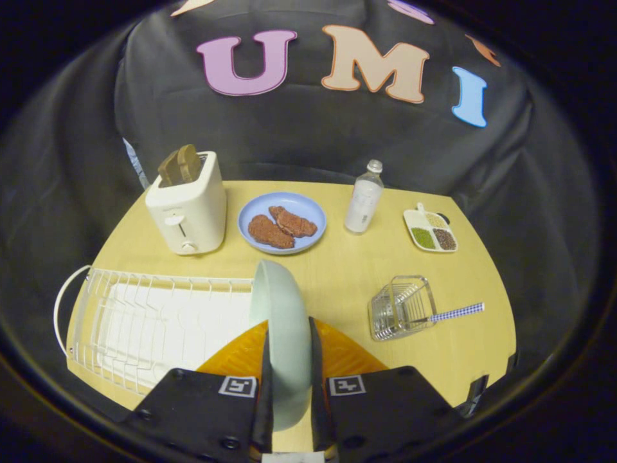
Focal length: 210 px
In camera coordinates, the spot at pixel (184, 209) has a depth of 32.0cm.
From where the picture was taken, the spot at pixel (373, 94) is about 51.6cm away.
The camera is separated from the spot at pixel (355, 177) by 78.1cm.
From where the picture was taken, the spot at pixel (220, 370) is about 6.8cm away.
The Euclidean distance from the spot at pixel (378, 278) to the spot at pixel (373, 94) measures 63.0cm.
